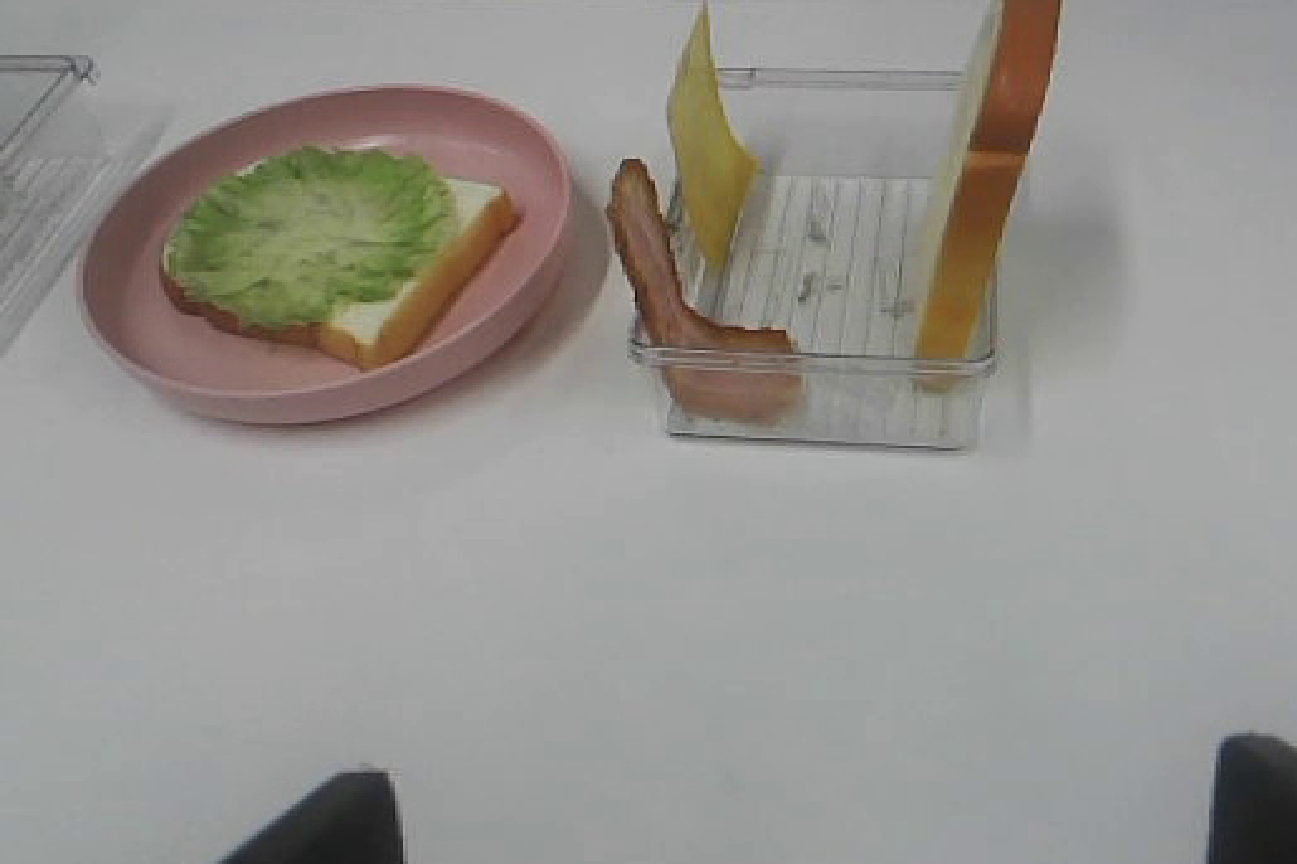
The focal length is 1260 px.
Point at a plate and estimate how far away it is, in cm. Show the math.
Pixel: (212, 371)
Endpoints: (86, 316), (570, 195)
Size in the image = √((570 - 86)² + (316 - 195)²) = 499 px
Real size ≈ 20.0 cm
Depth = focal length × real size / size in the image = 1260 × 20.0 / 499 = 50.5 cm
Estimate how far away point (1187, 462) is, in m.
0.47
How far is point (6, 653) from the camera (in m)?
0.44
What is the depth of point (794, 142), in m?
0.58
